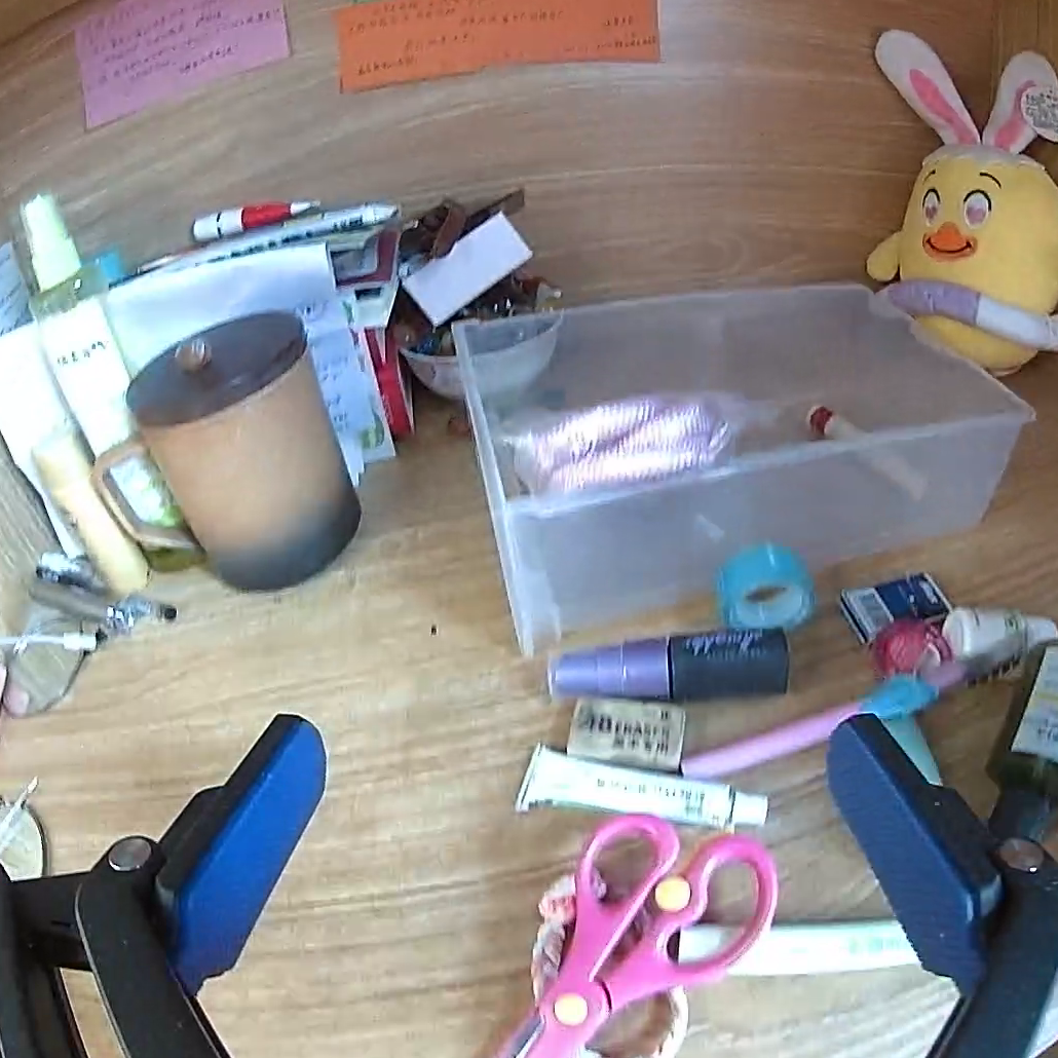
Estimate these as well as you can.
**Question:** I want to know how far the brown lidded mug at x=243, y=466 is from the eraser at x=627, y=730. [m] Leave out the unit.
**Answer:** 0.186

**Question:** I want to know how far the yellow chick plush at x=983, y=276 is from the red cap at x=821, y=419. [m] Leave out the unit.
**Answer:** 0.176

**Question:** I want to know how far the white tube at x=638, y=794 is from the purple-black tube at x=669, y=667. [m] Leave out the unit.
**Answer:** 0.048

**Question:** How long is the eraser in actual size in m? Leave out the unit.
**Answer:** 0.041

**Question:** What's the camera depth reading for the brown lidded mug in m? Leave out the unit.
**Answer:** 0.236

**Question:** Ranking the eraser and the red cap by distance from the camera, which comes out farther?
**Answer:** red cap

